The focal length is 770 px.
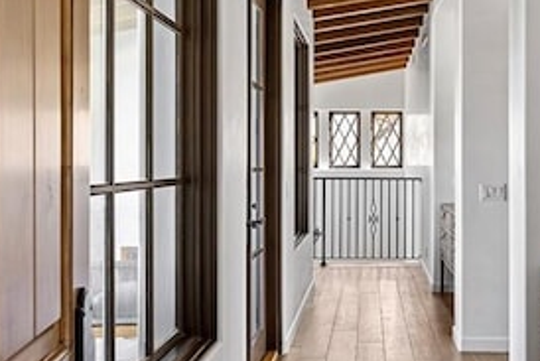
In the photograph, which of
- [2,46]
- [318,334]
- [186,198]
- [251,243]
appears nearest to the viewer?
[2,46]

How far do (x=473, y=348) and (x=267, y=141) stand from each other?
181cm

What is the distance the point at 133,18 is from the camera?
2.06 metres

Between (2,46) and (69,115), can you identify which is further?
(69,115)

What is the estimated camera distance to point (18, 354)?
82cm

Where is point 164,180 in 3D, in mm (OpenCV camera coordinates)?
(-302, -1, 2336)

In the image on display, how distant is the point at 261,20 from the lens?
4553 millimetres

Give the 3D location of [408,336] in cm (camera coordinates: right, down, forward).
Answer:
(95, 106, 521)

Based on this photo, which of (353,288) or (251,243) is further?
(353,288)

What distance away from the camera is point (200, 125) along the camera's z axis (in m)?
2.58

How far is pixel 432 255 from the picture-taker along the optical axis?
7352mm

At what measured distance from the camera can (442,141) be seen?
22.7 ft

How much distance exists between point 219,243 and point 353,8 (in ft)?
14.9

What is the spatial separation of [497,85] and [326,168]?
562cm

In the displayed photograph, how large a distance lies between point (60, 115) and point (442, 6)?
19.4ft

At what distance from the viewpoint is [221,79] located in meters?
2.67

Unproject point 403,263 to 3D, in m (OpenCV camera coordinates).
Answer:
(1.62, 1.01, 9.27)

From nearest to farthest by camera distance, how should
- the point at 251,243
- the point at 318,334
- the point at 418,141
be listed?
the point at 251,243 → the point at 318,334 → the point at 418,141

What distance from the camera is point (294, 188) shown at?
5786mm

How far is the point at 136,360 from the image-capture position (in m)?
2.16

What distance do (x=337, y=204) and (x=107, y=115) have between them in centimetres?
818

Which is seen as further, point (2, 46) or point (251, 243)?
point (251, 243)

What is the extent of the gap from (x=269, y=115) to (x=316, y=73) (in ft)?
17.0
